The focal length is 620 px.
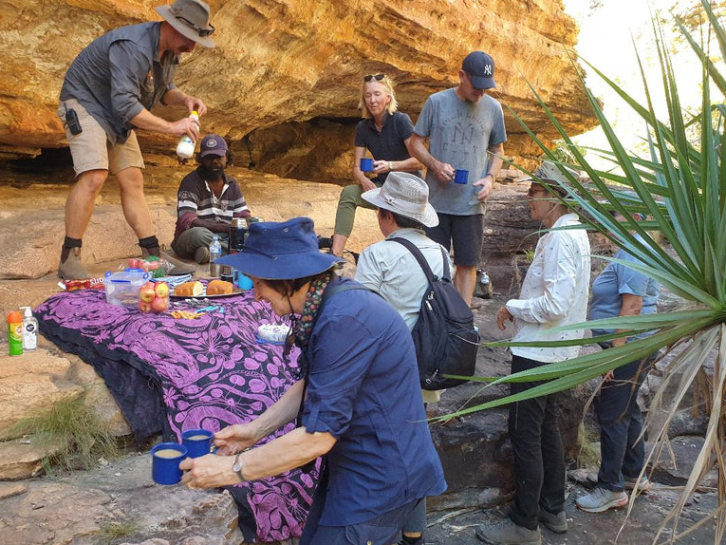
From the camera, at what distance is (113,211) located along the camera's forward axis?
225 inches

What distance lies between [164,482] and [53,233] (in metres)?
3.45

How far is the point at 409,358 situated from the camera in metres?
2.09

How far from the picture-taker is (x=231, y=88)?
664cm

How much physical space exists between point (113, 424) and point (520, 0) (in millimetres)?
8643

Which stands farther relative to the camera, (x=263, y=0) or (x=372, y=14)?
(x=372, y=14)

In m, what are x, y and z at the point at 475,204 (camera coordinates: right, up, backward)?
(0.79, 0.47, -4.41)

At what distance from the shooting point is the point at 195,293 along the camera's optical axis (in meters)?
4.23

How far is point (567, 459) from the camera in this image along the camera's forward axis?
4.54 m

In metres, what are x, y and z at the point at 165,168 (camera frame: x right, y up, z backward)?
(-2.55, 1.34, -8.04)

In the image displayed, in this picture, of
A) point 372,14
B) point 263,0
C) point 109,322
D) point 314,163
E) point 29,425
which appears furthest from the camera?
point 314,163

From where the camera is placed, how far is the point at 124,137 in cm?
449

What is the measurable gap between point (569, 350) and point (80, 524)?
238 centimetres

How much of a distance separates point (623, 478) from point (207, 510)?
2.83 m

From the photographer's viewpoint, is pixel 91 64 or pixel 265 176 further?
pixel 265 176

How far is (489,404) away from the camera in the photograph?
1586 millimetres

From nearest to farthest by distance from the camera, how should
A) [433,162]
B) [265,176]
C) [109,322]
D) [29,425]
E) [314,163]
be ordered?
[29,425], [109,322], [433,162], [265,176], [314,163]

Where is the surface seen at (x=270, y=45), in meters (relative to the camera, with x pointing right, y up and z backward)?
(-0.95, 2.33, -6.47)

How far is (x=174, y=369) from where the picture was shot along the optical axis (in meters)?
3.25

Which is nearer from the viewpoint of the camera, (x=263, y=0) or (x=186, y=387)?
(x=186, y=387)

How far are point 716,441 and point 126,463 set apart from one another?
2.54 metres

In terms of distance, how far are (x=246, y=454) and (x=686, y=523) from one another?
3389 mm

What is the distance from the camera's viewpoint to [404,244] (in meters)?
2.93
